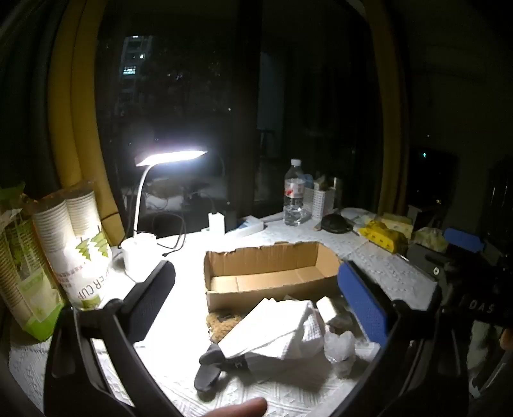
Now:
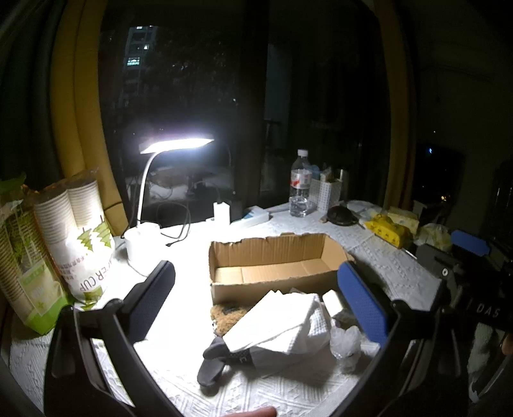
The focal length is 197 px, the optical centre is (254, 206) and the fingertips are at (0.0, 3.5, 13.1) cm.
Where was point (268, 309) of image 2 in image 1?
[263, 316]
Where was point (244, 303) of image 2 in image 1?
[239, 311]
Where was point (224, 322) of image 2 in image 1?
[220, 329]
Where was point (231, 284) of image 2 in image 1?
[226, 292]
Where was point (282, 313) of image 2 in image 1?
[277, 320]
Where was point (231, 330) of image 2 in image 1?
[227, 336]
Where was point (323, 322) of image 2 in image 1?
[317, 328]
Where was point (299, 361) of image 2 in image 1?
[294, 366]
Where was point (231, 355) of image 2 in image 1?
[227, 361]
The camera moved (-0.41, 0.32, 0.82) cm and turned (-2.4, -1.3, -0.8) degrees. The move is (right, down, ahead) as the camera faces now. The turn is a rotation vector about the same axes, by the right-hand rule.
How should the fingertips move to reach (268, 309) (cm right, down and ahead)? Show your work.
Match in image 1: (263, 316)
Lens distortion: too large to triangulate
Depth by eye ≈ 24.4 cm
Right of the camera ≈ 1.9 cm
Down from the camera ≈ 14.2 cm
Offset = (right, down, depth) - fingertips = (1.9, 14.2, 24.4) - (0.0, 3.5, 13.1) = (1.9, 10.7, 11.3) cm
Between the fingers? no
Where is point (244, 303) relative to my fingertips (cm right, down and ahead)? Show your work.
Match in image 1: (239, 311)
Lens distortion: too large to triangulate
Depth by eye ≈ 29.4 cm
Right of the camera ≈ -1.6 cm
Down from the camera ≈ 15.9 cm
Offset = (right, down, depth) - fingertips = (-1.6, 15.9, 29.4) - (0.0, 3.5, 13.1) = (-1.6, 12.4, 16.3) cm
Between the fingers? no
